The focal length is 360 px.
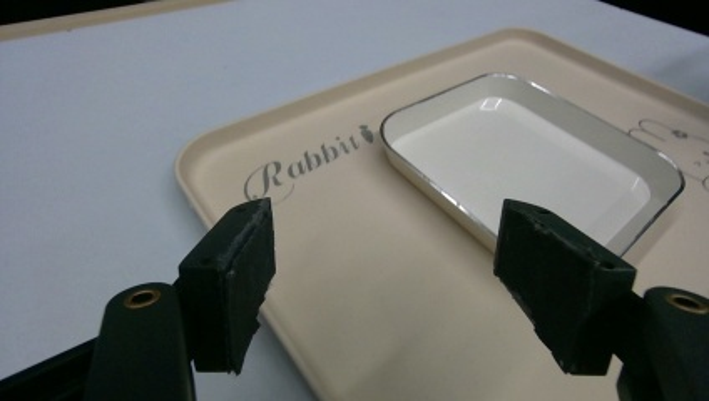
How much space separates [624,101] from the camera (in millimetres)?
320

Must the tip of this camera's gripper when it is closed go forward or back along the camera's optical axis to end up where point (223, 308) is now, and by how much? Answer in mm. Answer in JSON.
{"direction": "back", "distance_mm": 46}

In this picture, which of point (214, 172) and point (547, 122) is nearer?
point (214, 172)

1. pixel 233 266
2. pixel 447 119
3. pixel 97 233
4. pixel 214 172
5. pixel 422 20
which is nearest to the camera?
pixel 233 266

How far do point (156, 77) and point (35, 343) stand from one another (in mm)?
223

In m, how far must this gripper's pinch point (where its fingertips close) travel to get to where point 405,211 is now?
0.106

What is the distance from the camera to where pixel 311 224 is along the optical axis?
0.207m

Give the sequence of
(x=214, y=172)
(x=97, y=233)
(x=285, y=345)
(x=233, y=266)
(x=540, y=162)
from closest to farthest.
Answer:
(x=233, y=266) → (x=285, y=345) → (x=97, y=233) → (x=214, y=172) → (x=540, y=162)

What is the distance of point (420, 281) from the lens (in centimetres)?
18.6

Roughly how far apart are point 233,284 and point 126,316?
0.018 m

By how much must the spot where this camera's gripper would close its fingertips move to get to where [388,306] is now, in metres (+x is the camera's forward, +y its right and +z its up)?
(0.062, 0.007, -0.044)

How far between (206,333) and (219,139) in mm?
191

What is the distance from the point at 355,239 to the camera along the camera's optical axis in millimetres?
202

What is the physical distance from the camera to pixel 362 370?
15.5 cm

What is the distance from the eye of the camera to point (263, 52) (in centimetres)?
34.5

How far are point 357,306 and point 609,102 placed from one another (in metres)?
0.296

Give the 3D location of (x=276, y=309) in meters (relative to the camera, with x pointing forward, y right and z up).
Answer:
(0.170, -0.037, -0.051)

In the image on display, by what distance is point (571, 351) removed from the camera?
7.2 centimetres

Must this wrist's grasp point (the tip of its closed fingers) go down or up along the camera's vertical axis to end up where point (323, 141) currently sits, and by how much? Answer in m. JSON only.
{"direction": "up", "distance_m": 0.050}

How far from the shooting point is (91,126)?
0.847 feet

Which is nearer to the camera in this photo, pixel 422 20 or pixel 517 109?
pixel 517 109

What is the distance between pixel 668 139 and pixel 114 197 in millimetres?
399

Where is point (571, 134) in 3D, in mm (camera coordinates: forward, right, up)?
(281, 169, 52)

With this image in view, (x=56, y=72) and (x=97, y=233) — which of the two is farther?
(x=56, y=72)

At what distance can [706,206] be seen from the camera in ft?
0.773

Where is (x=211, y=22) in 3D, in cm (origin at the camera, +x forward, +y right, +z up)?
(37.6, -14.9, 18.6)

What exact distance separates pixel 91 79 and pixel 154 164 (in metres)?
0.130
